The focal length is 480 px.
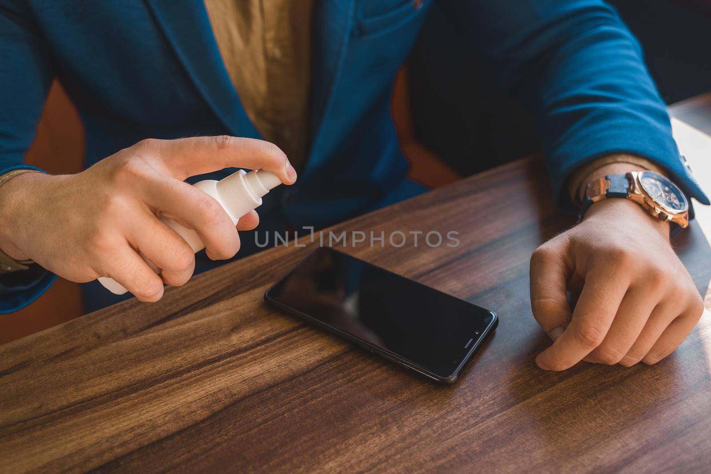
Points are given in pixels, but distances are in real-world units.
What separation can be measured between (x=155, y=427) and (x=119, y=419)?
3 cm

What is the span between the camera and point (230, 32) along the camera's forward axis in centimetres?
74

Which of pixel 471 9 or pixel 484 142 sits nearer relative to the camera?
pixel 471 9

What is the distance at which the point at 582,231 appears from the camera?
47 cm

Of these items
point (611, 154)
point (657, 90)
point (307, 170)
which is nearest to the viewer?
point (611, 154)

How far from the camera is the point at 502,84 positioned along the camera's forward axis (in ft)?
2.67

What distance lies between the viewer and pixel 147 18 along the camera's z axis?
61cm

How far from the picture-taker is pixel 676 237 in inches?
21.0

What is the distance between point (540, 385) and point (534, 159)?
380 mm

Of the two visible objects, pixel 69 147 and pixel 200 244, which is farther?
pixel 69 147

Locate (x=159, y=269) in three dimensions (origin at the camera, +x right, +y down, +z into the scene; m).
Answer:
(-0.17, 0.03, 0.42)

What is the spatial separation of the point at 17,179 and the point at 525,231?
54 cm

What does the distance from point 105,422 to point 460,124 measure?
48.4 inches

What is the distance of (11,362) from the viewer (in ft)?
1.44

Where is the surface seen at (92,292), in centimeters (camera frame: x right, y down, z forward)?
(-40, 9, 73)

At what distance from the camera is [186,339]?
0.45 m

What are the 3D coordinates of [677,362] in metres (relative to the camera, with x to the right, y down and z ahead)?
(0.28, 0.11, 0.41)

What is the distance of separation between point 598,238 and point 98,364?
1.56ft

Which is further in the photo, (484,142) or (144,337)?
(484,142)

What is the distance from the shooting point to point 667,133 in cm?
58

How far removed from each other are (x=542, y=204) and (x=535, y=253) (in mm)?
155

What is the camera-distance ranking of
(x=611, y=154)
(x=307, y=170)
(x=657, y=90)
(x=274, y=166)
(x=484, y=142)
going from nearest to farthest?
(x=274, y=166), (x=611, y=154), (x=307, y=170), (x=657, y=90), (x=484, y=142)

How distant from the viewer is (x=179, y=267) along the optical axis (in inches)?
15.8
